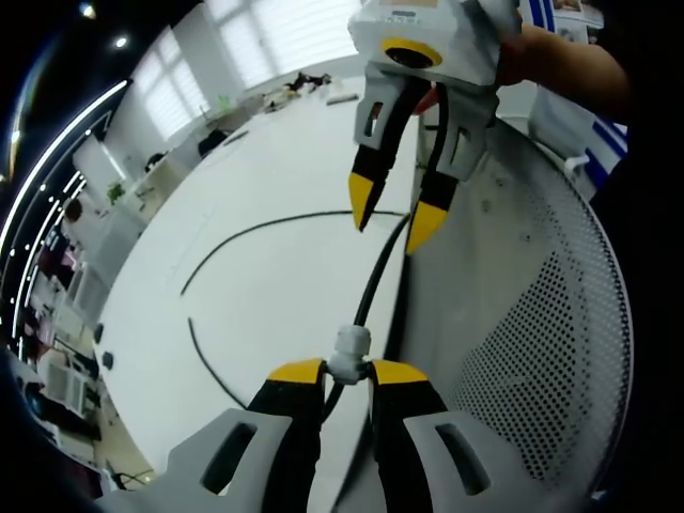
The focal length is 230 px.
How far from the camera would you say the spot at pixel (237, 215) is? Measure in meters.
Approximately 0.546 meters.
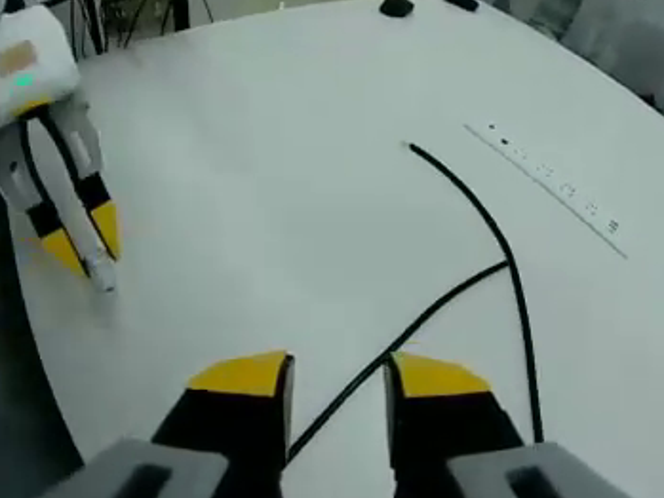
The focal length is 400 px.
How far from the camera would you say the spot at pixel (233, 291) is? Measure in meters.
Approximately 0.335 meters.
